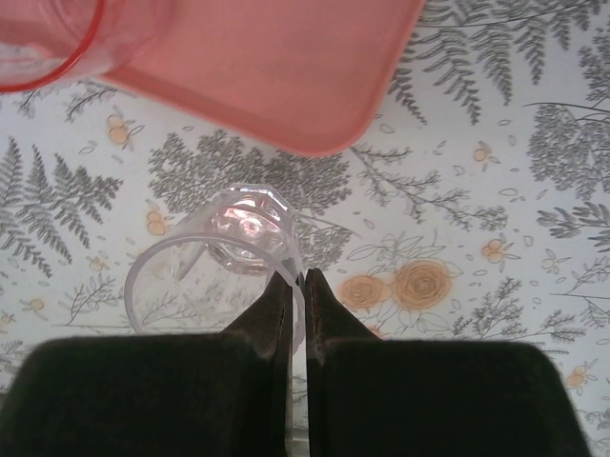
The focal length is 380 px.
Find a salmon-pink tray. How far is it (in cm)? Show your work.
Location: (293, 73)
Edges: (106, 78), (389, 78)
Size in the image = 389 − 106 = 283 px
Physical size ≈ 14.8 cm
Depth = focal length × physical size ÷ size in the image = 380 × 14.8 ÷ 283 = 19.9 cm
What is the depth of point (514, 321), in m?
0.268
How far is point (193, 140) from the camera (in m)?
0.217
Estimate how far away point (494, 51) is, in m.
0.200
